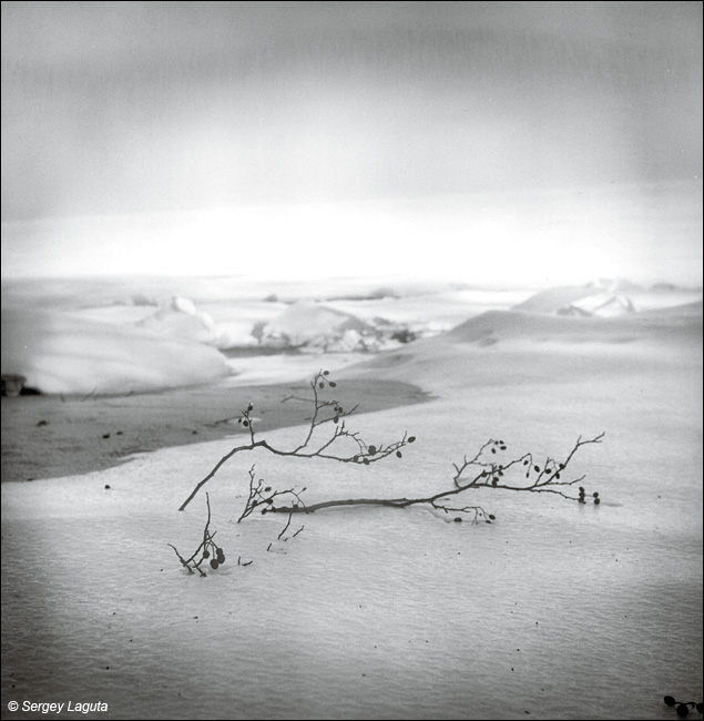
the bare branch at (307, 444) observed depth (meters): 2.300
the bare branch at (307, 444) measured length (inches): 16.9
